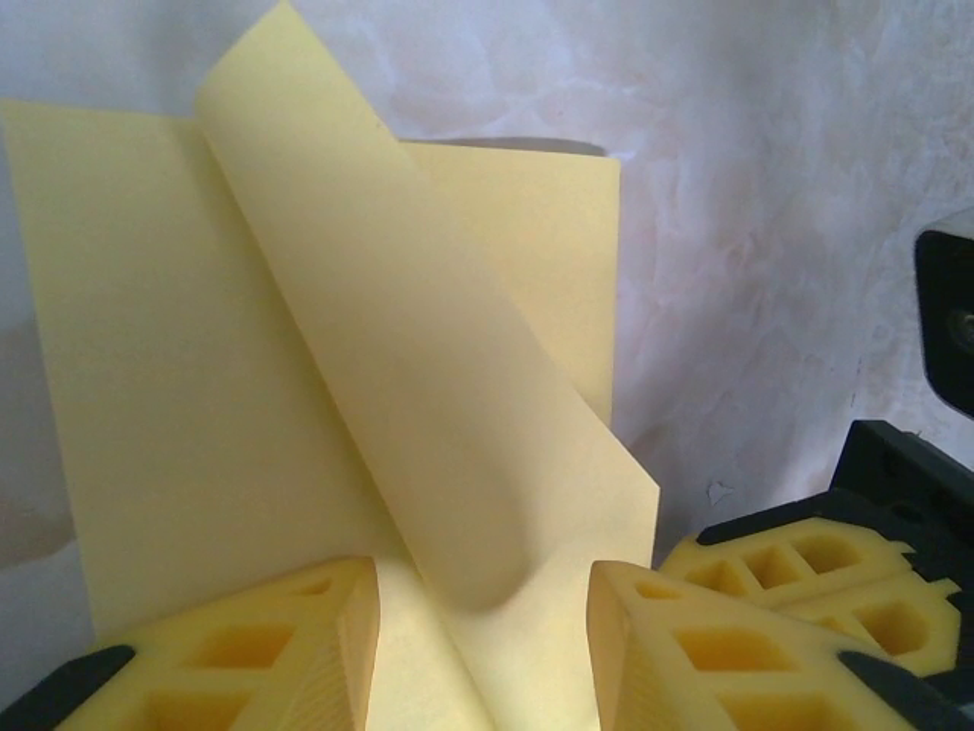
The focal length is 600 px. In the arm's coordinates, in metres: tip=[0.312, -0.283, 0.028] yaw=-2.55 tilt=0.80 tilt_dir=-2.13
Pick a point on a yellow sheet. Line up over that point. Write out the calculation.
Yellow sheet: at (218, 475)
Where the gripper would land: (478, 587)
Error right in the image ≈ -0.033 m
Error up in the image ≈ 0.022 m
Image right, in the arm's axes = (cos(yaw), sin(yaw)) = (cos(-2.55), sin(-2.55)) = (-0.830, -0.558)
Image up, in the arm's axes = (-sin(yaw), cos(yaw)) = (0.558, -0.830)
Move = error right · image right + error up · image up = -0.033 · (-0.830, -0.558) + 0.022 · (0.558, -0.830) = (0.040, 0.000) m
Goal = tip + move = (0.312, -0.283) + (0.040, 0.000) = (0.352, -0.283) m
Distance to move = √(0.040² + 0.000²) = 0.040 m
Lined up before moving (within 0.02 m)? 0.040 ≥ 0.02, so no
